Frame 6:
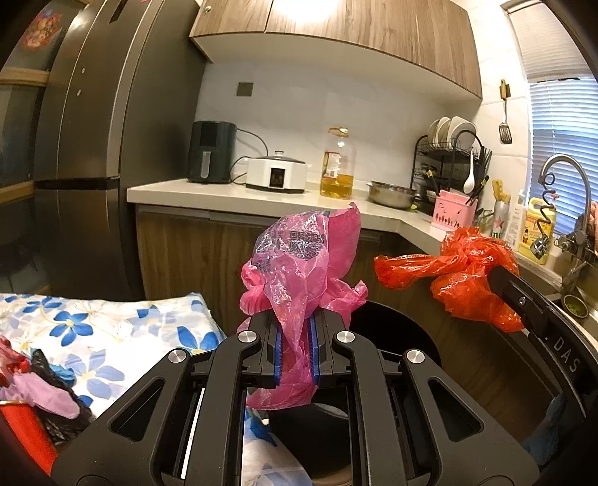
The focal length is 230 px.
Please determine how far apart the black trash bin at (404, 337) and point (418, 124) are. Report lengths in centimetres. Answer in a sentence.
It comes to 131.6cm.
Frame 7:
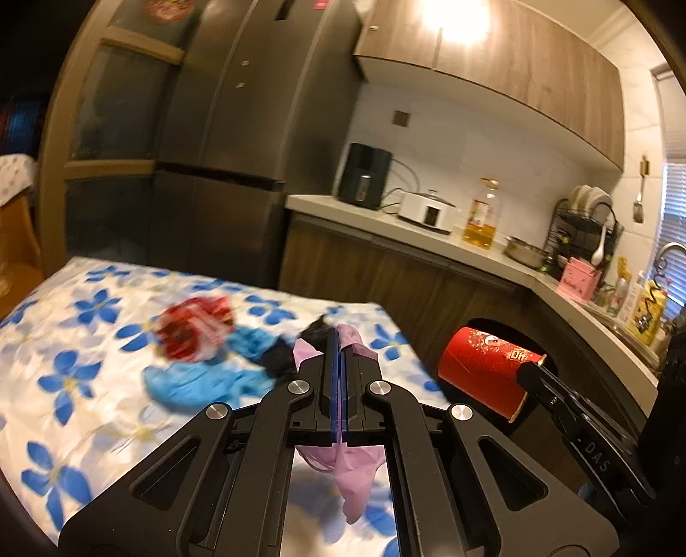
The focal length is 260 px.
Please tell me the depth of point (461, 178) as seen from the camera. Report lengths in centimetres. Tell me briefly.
125.2cm or so.
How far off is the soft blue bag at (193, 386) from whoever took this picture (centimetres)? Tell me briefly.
Looks like 21.2cm.
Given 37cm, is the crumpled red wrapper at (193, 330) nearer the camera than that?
Yes.
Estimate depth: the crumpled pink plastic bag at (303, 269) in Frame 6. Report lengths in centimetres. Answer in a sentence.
The depth is 9.3cm.
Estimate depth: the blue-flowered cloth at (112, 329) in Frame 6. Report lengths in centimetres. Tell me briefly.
Estimated at 26.3cm.
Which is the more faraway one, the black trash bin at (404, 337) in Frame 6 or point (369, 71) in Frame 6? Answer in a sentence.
It would be point (369, 71) in Frame 6.
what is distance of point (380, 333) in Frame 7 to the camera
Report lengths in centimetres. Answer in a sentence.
It's 50.2cm away.
